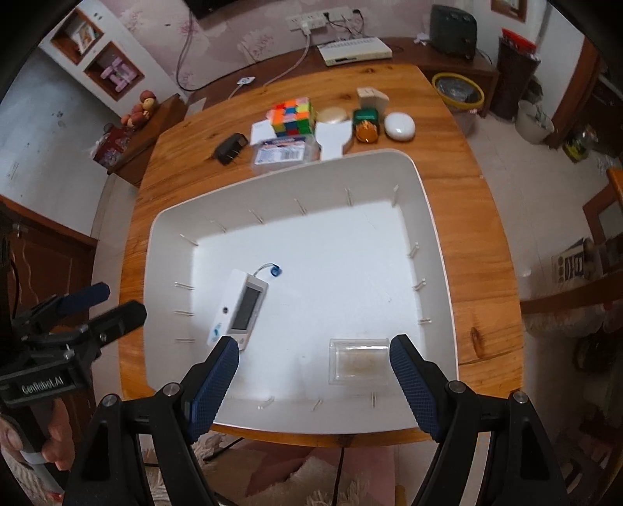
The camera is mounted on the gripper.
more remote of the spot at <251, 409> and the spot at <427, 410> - The spot at <251, 409>
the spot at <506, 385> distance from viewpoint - 19 cm
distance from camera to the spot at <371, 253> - 26 cm
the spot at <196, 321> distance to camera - 30 cm
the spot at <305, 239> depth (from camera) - 29 cm
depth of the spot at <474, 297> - 23 cm
